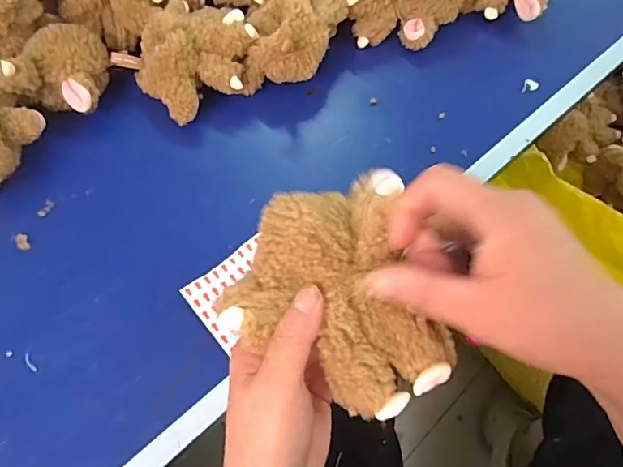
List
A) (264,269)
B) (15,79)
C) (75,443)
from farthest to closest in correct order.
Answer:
(15,79) > (75,443) > (264,269)

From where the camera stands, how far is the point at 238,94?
478mm

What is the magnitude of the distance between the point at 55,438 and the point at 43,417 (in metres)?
0.019

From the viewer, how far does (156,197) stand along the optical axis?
43.3 centimetres

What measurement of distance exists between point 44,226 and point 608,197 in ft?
2.664

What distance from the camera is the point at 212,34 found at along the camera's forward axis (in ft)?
1.457

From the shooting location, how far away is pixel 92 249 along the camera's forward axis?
40.7 centimetres

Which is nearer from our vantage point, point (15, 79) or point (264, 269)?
point (264, 269)

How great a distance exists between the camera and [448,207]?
23.5 cm

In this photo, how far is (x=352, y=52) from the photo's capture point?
51.0 centimetres

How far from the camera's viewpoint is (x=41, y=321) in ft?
1.250

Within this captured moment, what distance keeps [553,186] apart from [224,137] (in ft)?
1.394

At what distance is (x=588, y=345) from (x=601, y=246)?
1.467 ft

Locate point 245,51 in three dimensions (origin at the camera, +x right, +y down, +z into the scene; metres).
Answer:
(-0.063, -0.173, 0.453)

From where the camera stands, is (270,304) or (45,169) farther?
(45,169)

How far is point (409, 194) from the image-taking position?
0.806 ft

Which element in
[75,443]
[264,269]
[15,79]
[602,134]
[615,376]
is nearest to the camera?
[615,376]

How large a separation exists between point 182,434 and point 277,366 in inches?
5.96

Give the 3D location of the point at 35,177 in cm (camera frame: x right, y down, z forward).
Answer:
(-26.1, -5.3, 44.2)

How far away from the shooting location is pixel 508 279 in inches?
8.90

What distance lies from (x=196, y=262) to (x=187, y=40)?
0.687 feet

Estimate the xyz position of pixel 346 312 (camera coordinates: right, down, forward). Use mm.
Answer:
(19, 42, 259)

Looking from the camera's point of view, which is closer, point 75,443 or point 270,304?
point 270,304
